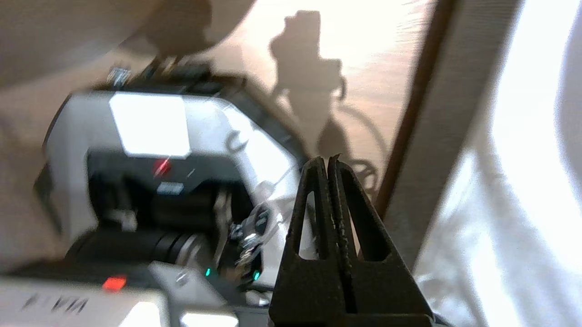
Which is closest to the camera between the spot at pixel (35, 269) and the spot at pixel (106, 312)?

the spot at pixel (106, 312)

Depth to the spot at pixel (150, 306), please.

roughly 0.310 meters

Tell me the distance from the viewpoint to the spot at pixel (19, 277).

roughly 0.343 meters

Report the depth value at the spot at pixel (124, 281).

roughly 0.337 meters

